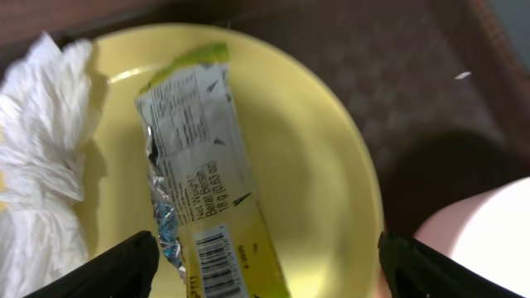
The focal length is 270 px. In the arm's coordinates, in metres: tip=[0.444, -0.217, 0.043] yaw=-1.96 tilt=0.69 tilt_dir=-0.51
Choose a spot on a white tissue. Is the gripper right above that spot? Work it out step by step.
White tissue: at (45, 89)
Spot straight below the gripper: (260, 239)
Gap right in the image ≈ -0.096 m
Gap up in the image ≈ 0.063 m
Image right, in the arm's axes = (cos(yaw), sin(yaw)) = (cos(-1.96), sin(-1.96)) = (-0.379, -0.925)
Image up, in the arm's axes = (-sin(yaw), cos(yaw)) = (0.925, -0.379)
Move = gap right · image right + gap up · image up = -0.096 · (-0.379, -0.925) + 0.063 · (0.925, -0.379) = (0.095, 0.065) m
Target = tip + move = (0.444, -0.217) + (0.095, 0.065) = (0.539, -0.152) m
Length of the move = √(0.095² + 0.065²) = 0.115 m
Lined up (within 0.02 m)? 0.115 ≥ 0.02, so no
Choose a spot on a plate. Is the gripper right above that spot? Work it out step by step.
Plate: at (311, 165)
Spot straight below the gripper: (260, 239)
Gap right in the image ≈ 0.028 m
Gap up in the image ≈ 0.036 m
Image right, in the arm's axes = (cos(yaw), sin(yaw)) = (cos(-1.96), sin(-1.96)) = (-0.379, -0.925)
Image up, in the arm's axes = (-sin(yaw), cos(yaw)) = (0.925, -0.379)
Move = gap right · image right + gap up · image up = 0.028 · (-0.379, -0.925) + 0.036 · (0.925, -0.379) = (0.023, -0.040) m
Target = tip + move = (0.444, -0.217) + (0.023, -0.040) = (0.467, -0.257) m
Length of the move = √(0.023² + (-0.040)²) = 0.046 m
Lined up (within 0.02 m)? 0.046 ≥ 0.02, so no
